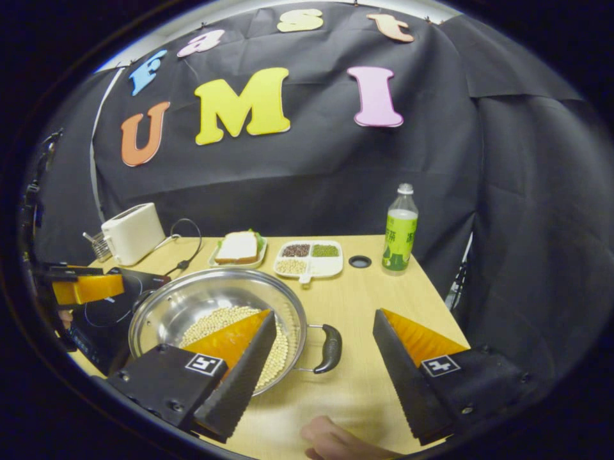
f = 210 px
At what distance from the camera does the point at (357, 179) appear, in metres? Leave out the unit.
0.685
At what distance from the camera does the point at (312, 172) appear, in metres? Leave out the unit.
0.676
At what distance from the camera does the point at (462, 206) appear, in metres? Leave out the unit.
0.663
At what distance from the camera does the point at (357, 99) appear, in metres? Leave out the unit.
0.559
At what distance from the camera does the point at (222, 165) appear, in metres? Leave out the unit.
0.665
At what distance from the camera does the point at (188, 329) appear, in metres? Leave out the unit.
0.273
